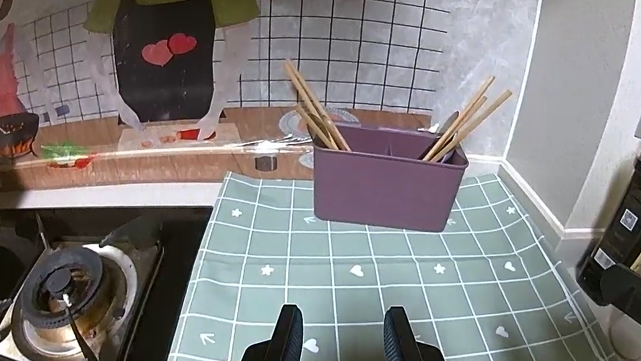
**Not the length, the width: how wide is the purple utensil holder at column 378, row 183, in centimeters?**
~17.9 centimeters.

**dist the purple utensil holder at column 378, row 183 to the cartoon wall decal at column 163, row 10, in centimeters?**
~37.6 centimeters.

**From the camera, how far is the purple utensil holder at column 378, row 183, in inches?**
~16.2 inches.

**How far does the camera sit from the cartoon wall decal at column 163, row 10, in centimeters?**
~35.7 centimeters.

